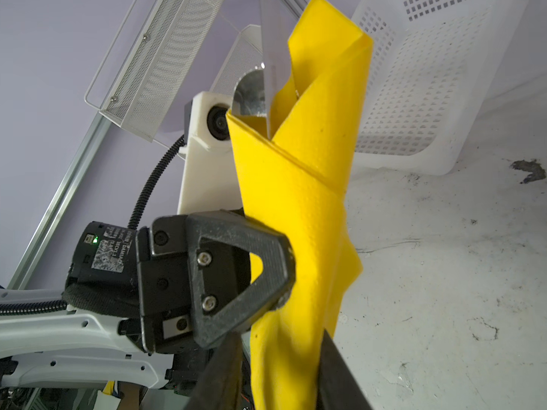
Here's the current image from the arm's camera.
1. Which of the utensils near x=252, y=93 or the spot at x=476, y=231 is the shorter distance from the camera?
utensils near x=252, y=93
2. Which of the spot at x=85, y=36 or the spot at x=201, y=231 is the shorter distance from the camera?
spot at x=201, y=231
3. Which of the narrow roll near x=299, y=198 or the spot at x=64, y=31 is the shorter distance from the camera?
narrow roll near x=299, y=198
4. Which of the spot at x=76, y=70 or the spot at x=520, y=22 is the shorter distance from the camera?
spot at x=520, y=22
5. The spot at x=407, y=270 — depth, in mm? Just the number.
332
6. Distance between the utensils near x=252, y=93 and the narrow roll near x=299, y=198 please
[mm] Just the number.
49
